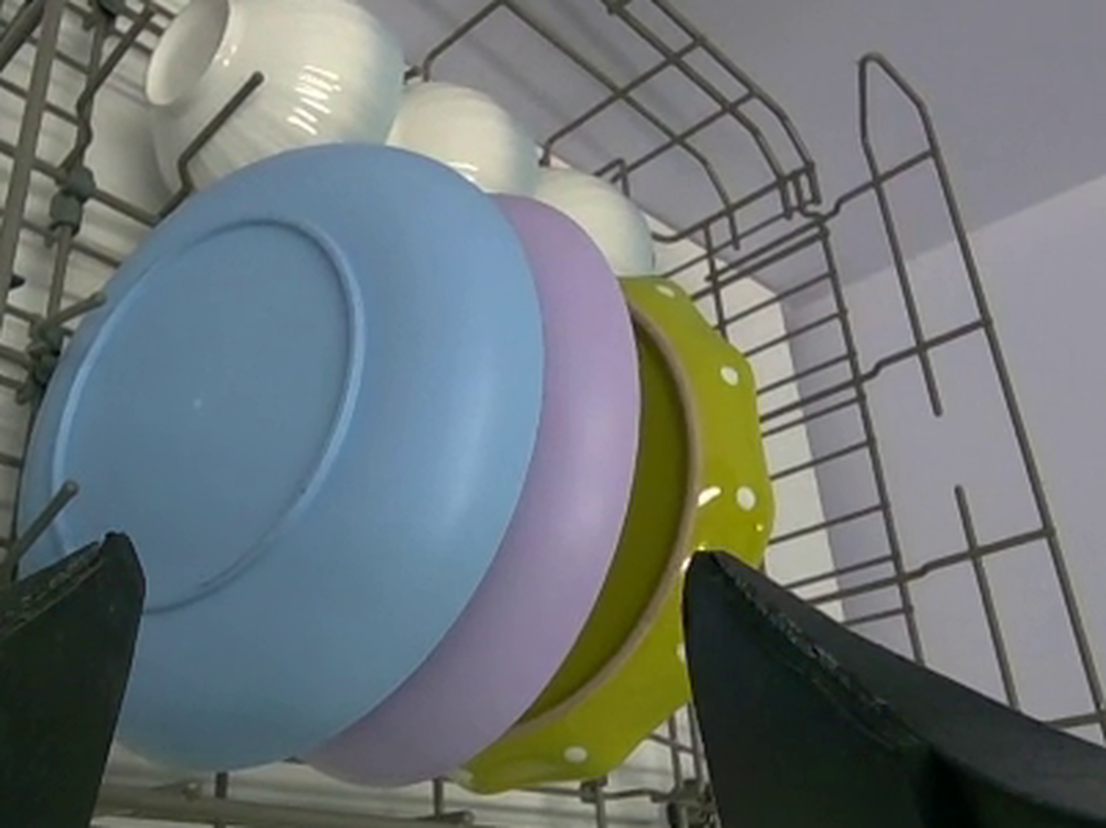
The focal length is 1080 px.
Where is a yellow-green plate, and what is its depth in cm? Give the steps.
Location: (713, 463)
Endpoints: (570, 781), (722, 336)
Apparent span = √((722 - 570)² + (781 - 336)²) = 470 px
True span ≈ 14.9 cm
Distance = focal length × true span / apparent span = 1080 × 14.9 / 470 = 34.2 cm
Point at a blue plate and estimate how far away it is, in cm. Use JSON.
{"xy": [276, 449], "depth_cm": 28.1}
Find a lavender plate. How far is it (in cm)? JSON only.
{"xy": [576, 463], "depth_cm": 27.4}
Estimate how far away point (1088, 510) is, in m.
0.804
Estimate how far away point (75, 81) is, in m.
0.457
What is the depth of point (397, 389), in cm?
26.8
